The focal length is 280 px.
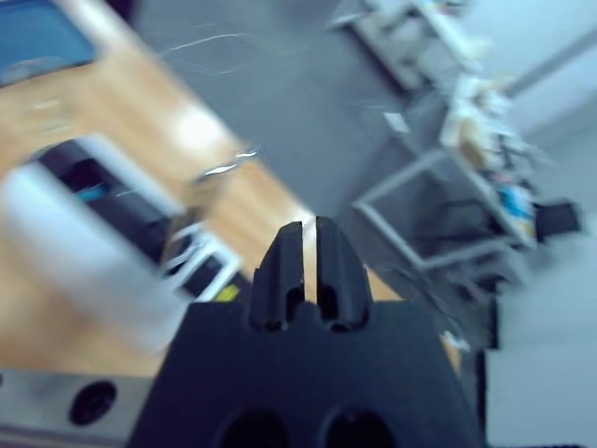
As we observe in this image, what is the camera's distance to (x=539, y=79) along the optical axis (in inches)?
128.02

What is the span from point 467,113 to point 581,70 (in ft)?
8.667

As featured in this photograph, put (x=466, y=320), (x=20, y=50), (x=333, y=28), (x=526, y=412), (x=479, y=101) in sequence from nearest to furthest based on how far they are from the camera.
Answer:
(x=20, y=50)
(x=526, y=412)
(x=479, y=101)
(x=466, y=320)
(x=333, y=28)

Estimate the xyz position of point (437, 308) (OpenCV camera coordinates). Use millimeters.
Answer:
(994, 540, 2105)

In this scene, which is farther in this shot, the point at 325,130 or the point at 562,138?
the point at 562,138

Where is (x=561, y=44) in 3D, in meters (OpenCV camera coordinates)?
(2.938, -2.229, 3.033)

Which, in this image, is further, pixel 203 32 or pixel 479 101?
pixel 479 101

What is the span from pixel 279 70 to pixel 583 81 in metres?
3.589

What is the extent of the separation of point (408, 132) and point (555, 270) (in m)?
1.870

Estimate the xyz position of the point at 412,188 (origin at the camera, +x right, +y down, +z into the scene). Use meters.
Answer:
(1.011, -0.470, 2.631)

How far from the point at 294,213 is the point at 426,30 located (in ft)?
12.050

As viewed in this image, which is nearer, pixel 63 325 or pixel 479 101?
pixel 63 325

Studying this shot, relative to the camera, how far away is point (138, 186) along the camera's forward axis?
0.266 meters

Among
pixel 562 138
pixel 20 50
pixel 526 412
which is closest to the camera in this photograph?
pixel 20 50

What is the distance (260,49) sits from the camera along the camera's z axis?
2.080m

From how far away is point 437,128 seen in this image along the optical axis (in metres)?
3.475

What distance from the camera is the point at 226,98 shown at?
170.6 centimetres

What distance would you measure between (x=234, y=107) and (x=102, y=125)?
138.6cm

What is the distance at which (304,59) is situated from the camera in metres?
2.380

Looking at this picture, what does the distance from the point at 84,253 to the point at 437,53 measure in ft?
14.304

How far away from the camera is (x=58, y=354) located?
33.8 cm

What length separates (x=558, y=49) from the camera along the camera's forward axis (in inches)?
121.05

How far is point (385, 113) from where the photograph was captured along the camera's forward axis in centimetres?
287.1
